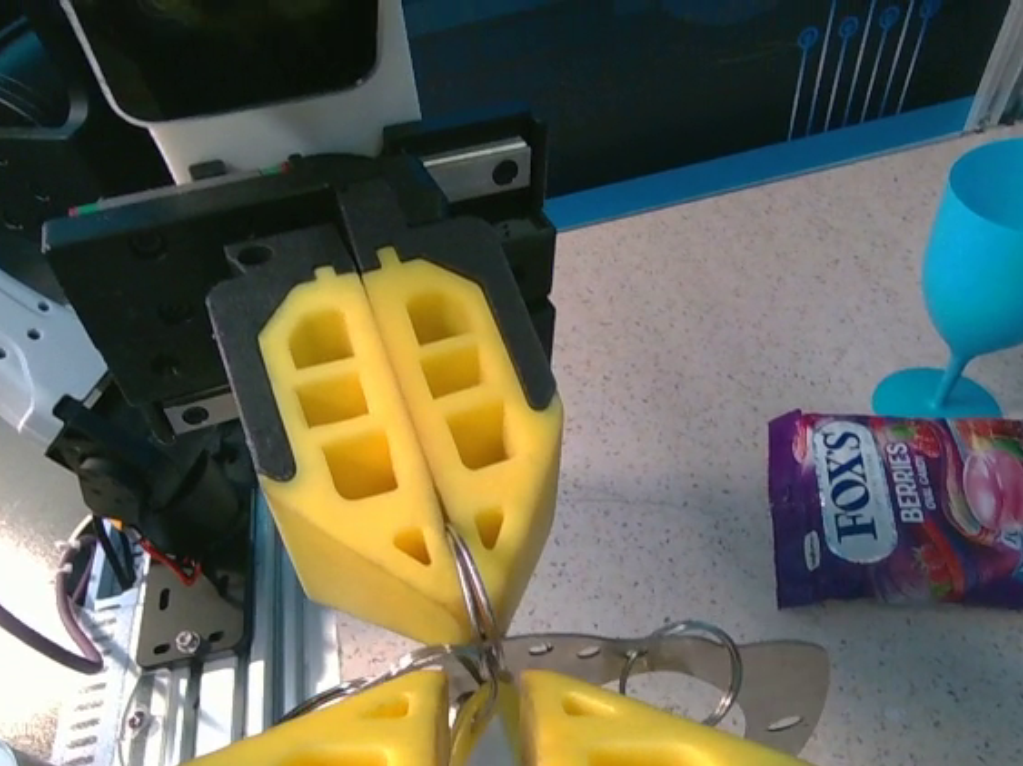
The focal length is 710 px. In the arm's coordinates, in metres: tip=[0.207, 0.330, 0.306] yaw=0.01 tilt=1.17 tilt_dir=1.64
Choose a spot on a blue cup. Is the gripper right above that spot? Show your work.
Blue cup: at (989, 249)
Going straight down, the gripper lands: below the image
Gap right in the image ≈ 0.224 m
Gap up in the image ≈ 0.252 m
Image right, in the arm's axes = (cos(yaw), sin(yaw)) = (cos(0.01), sin(0.01)) = (1.000, 0.010)
Image up, in the arm's axes = (-sin(yaw), cos(yaw)) = (-0.010, 1.000)
Move = gap right × image right + gap up × image up = 0.224 × (1.000, 0.010) + 0.252 × (-0.010, 1.000) = (0.221, 0.254) m
Goal = tip + move = (0.207, 0.330) + (0.221, 0.254) = (0.428, 0.584) m
Length of the move = √(0.221² + 0.254²) = 0.337 m
Lined up (within 0.02 m)? 0.337 ≥ 0.02, so no
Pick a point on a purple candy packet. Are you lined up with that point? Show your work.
Purple candy packet: at (896, 509)
Going straight down, the gripper lands: below the image
Gap right in the image ≈ 0.195 m
Gap up in the image ≈ 0.192 m
Image right, in the arm's axes = (cos(yaw), sin(yaw)) = (cos(0.01), sin(0.01)) = (1.000, 0.010)
Image up, in the arm's axes = (-sin(yaw), cos(yaw)) = (-0.010, 1.000)
Move = gap right × image right + gap up × image up = 0.195 × (1.000, 0.010) + 0.192 × (-0.010, 1.000) = (0.193, 0.194) m
Goal = tip + move = (0.207, 0.330) + (0.193, 0.194) = (0.400, 0.524) m
Length of the move = √(0.193² + 0.194²) = 0.274 m
Lined up (within 0.02 m)? 0.274 ≥ 0.02, so no
